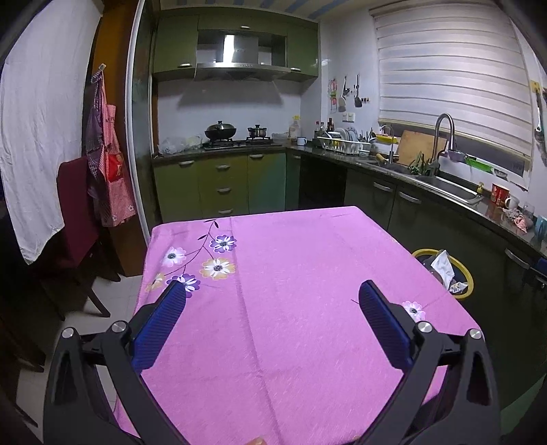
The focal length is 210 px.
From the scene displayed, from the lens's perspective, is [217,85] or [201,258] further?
[217,85]

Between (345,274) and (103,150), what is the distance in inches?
52.32

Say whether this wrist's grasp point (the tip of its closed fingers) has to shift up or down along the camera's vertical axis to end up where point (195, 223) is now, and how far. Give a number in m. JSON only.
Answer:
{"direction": "up", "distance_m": 0.039}

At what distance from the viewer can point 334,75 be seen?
1.79 meters

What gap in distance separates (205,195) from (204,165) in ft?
0.95

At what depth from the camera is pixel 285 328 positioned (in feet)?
0.95

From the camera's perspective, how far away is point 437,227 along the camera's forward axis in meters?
0.73

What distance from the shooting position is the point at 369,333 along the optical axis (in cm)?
26.7

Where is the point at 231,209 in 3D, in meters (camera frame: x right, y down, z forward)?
(-0.395, -0.148, 2.053)

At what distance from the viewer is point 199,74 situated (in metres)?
1.64

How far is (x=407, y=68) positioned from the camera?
3.507 ft

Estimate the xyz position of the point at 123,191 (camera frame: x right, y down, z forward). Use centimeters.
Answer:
(-92.8, -21.0, 107.1)

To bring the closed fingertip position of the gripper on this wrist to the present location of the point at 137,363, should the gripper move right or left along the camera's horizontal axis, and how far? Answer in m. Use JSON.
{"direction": "left", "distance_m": 0.051}

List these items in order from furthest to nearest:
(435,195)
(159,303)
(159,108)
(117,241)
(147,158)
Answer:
(159,108) → (147,158) → (117,241) → (435,195) → (159,303)

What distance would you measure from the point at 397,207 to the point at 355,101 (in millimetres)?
1319

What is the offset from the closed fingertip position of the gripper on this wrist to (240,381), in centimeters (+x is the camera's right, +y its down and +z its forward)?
(-3.9, 16.1, 7.8)

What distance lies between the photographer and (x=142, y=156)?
4.401 ft

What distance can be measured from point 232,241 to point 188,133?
203.2 cm

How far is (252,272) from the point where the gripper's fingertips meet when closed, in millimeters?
286

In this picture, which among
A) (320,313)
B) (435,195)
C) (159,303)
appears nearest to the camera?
(159,303)

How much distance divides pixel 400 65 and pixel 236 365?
207.8 centimetres

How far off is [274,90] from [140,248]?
222.5 cm

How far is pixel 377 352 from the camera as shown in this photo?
23.4 centimetres

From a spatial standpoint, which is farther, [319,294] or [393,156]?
[393,156]

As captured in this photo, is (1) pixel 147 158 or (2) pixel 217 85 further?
(2) pixel 217 85

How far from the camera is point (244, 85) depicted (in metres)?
2.02

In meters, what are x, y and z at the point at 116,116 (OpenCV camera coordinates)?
(-0.947, -0.657, 0.895)
